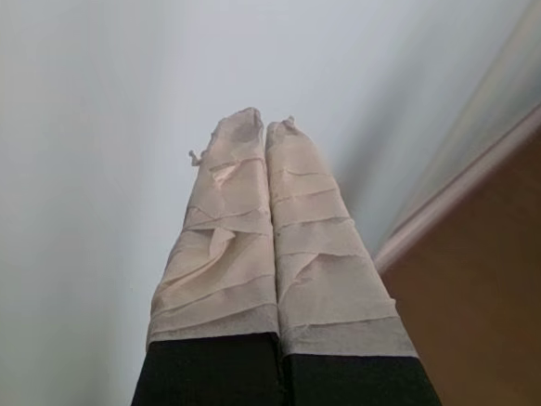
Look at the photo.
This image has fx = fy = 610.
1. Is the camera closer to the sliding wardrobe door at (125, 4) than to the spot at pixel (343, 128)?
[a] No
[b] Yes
[b] Yes
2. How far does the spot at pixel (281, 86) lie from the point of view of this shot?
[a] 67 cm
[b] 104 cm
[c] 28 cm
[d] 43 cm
[d] 43 cm
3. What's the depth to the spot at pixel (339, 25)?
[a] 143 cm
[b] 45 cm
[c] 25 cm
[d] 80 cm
[b] 45 cm
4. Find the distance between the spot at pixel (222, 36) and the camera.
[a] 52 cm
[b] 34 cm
[b] 34 cm
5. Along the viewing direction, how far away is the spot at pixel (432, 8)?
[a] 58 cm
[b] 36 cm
[a] 58 cm
